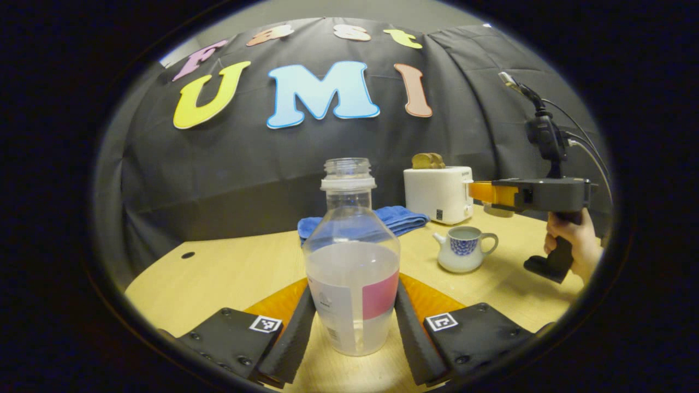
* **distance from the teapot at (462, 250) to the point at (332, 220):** 24.1 cm.
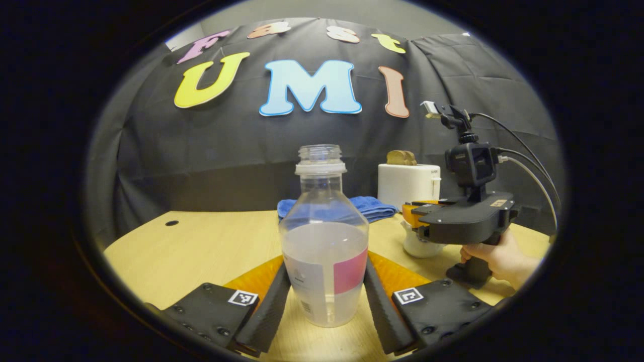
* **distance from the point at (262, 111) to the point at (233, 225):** 43.6 cm.
